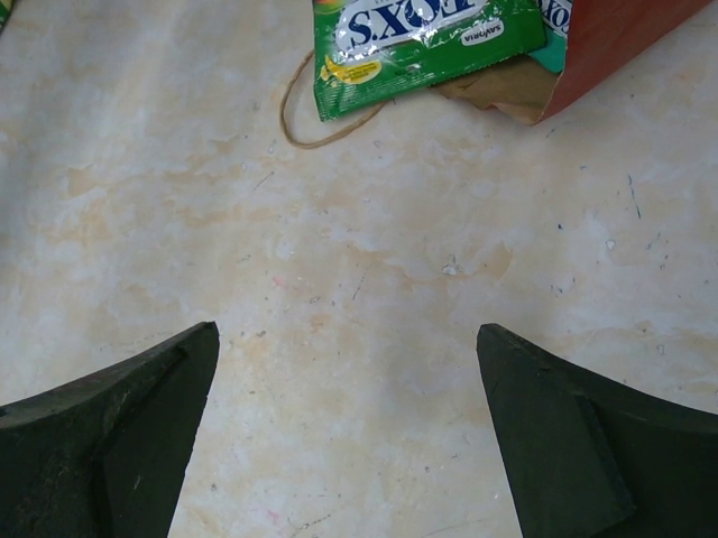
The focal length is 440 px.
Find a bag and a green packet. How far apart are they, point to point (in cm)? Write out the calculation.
Bag: pixel (631, 43), depth ≈ 18.2 cm
Green packet: pixel (421, 34), depth ≈ 25.8 cm
Offset in the image plane ≈ 8.9 cm
Depth offset = 25.8 − 18.2 = 7.6 cm
Total distance = √(offset in the image plane² + depth offset²) = √(8.9² + 7.6²) = 11.7 cm
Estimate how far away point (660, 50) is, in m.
0.24
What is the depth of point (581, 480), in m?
0.08
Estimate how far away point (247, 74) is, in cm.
33.1
